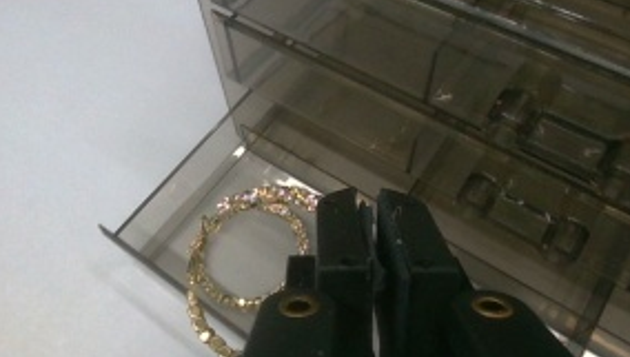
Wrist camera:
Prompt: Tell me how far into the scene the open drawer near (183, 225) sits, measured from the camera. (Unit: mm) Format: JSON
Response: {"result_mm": 195}

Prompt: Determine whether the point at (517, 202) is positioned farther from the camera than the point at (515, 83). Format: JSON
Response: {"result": true}

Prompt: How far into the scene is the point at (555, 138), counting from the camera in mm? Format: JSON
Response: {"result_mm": 109}

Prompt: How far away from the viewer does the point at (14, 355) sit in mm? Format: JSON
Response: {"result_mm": 171}

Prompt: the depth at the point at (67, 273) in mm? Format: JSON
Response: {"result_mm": 187}

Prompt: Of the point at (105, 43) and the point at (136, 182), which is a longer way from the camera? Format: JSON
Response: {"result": "point at (105, 43)"}

